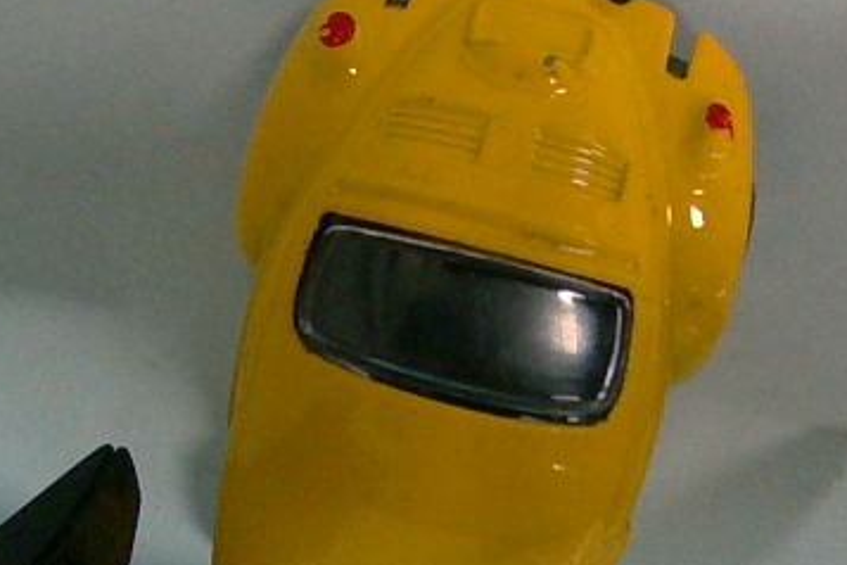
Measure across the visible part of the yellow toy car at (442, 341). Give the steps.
Actual span ≈ 3.5 cm
Edge pixels: (252, 300), (665, 389)
Span in pixels = √((665 - 252)² + (389 - 300)²) = 422 px
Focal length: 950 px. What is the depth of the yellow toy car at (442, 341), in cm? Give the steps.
Depth = focal length · actual span / span in pixels = 950 · 3.5 / 422 = 7.9 cm
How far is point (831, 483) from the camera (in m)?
0.112
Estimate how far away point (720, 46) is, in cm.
8.6
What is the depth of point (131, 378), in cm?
12.5
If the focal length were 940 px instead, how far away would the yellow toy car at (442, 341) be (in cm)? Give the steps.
Depth = focal length · actual span / span in pixels = 940 · 3.5 / 422 = 7.8 cm
